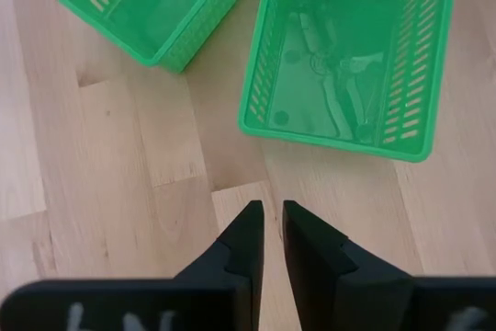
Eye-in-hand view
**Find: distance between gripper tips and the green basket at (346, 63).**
17 cm

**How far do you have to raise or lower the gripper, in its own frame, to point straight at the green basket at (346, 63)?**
up 5 cm

